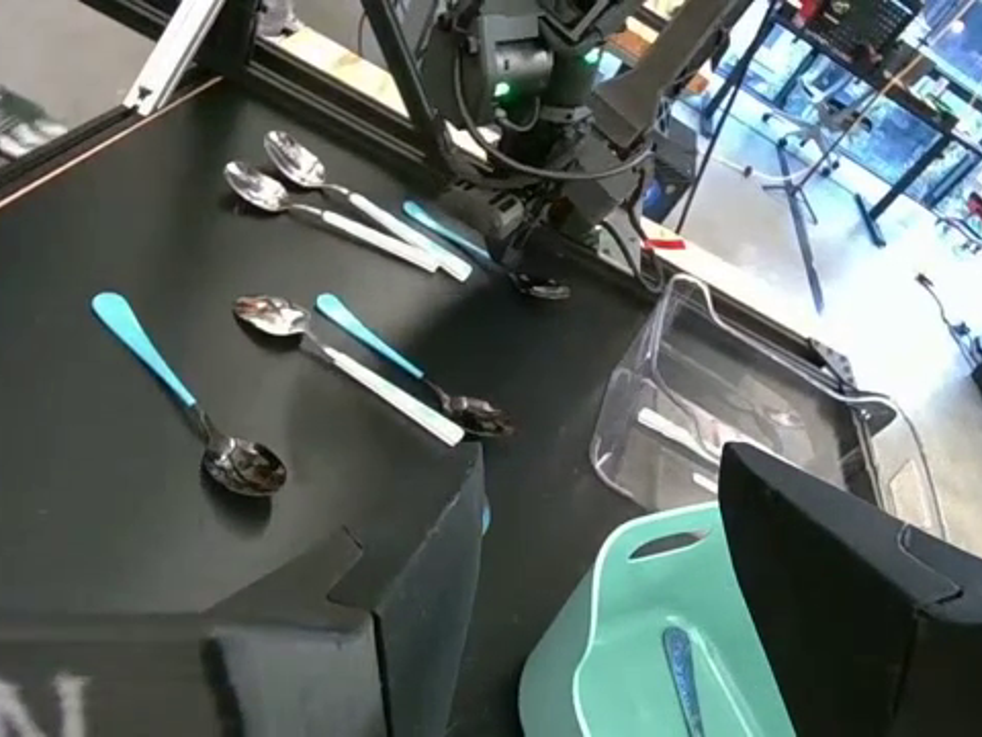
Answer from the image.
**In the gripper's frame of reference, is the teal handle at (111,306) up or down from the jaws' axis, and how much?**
Down: 5.4 cm.

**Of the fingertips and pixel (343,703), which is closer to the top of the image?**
The fingertips.

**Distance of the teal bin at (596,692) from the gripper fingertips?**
32.4 cm.

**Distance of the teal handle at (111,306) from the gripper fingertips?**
40.5 cm.

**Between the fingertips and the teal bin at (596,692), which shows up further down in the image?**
The teal bin at (596,692).

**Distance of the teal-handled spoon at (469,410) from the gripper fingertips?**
37.2 cm.

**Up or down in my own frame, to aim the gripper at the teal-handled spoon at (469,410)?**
Down.

